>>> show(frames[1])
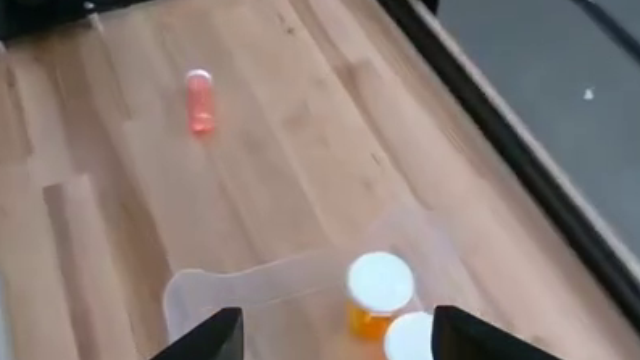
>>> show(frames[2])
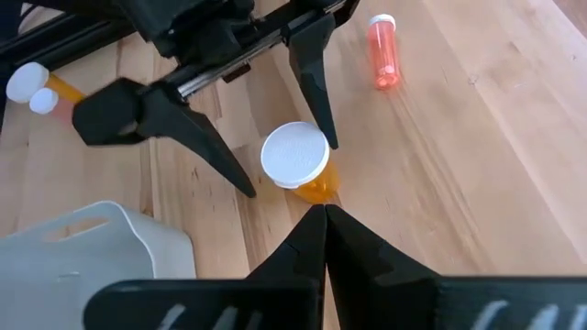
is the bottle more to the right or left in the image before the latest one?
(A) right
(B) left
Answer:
(B) left
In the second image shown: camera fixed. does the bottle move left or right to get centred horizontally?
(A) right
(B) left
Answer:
(B) left
